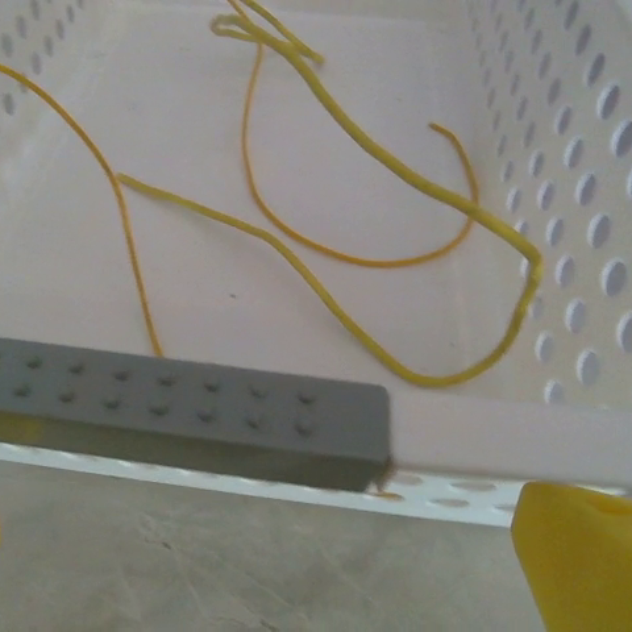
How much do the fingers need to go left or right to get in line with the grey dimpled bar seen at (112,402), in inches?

left by 0.7

